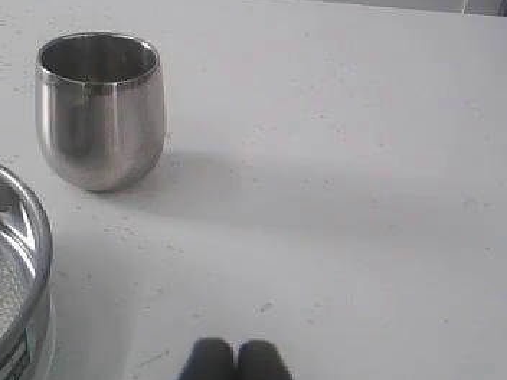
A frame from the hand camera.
Query: What depth does the camera see the cup at (101,112) at in cm? Format: JSON
Result: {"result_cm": 36.8}
Query: To pick up the cup at (101,112), how wide is it across in cm? Format: JSON
Result: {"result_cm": 7.1}
